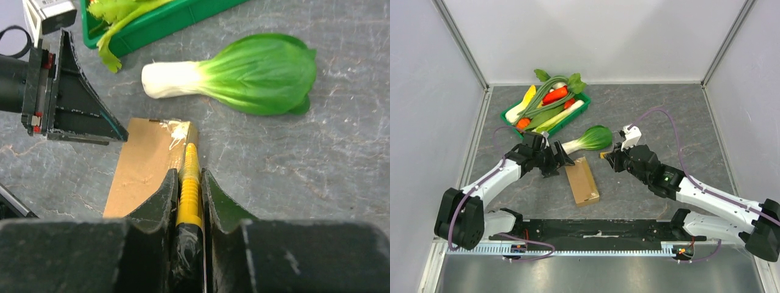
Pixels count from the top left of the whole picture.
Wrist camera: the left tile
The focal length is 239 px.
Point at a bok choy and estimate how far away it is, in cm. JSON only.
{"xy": [256, 73], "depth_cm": 28.3}
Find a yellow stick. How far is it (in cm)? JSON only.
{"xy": [190, 160], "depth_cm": 15.2}
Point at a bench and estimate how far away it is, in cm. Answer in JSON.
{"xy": [317, 171], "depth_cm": 29.6}
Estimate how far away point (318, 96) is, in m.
0.322
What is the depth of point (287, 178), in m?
0.304
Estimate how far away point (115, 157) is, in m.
0.388
